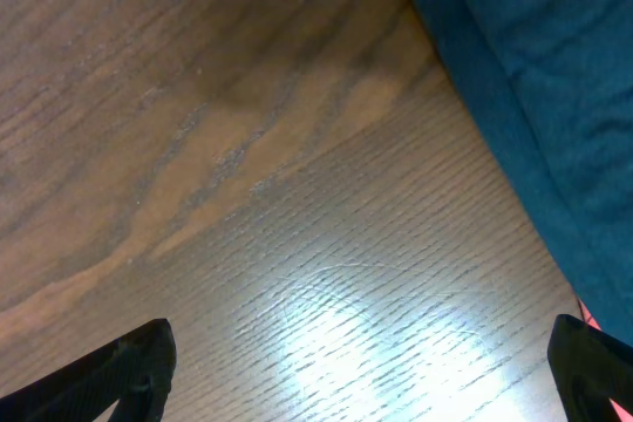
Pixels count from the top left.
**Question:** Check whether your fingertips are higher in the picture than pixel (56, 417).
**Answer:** yes

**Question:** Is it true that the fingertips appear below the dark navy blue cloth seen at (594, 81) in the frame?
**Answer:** yes

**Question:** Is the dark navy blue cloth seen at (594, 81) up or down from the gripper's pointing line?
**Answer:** up

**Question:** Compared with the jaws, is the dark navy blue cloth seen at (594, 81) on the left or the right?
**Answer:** right

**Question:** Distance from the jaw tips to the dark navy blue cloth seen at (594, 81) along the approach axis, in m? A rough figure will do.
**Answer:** 0.10 meters

